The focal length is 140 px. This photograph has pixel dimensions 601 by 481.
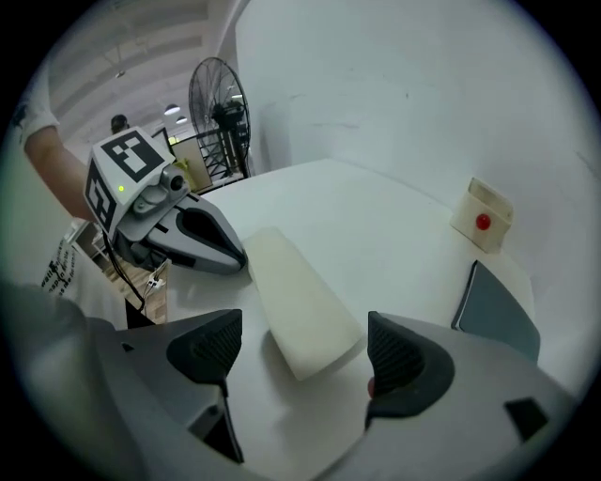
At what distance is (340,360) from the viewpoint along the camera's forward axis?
10.7 centimetres

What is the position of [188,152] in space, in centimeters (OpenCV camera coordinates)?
(-175.3, -136.9, 164.6)

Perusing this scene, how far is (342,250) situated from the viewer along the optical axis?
0.673 feet

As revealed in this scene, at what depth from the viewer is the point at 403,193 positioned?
329mm

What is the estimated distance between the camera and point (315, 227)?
0.801 ft

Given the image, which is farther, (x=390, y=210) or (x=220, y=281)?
(x=390, y=210)

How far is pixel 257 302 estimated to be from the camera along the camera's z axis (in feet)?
0.50

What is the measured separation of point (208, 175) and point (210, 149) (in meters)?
0.58

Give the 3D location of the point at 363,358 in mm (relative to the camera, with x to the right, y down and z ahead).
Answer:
(60, 112, 106)

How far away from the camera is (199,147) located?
171.6 centimetres

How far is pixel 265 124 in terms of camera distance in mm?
893

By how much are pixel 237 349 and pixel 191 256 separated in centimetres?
10.0

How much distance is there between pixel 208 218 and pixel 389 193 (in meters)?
0.40

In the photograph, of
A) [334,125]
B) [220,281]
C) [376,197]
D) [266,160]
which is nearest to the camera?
[220,281]

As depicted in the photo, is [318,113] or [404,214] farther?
[318,113]

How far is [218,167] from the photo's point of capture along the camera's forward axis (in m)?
2.39

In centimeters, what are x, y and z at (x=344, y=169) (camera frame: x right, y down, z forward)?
(15.1, -25.1, 45.9)

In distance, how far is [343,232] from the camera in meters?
0.23

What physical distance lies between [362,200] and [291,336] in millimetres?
303

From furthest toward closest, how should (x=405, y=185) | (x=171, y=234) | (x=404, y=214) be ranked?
1. (x=405, y=185)
2. (x=404, y=214)
3. (x=171, y=234)

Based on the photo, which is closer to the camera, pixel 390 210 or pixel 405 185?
pixel 390 210

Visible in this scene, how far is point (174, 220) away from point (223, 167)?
301.9 cm

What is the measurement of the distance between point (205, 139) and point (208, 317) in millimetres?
2970
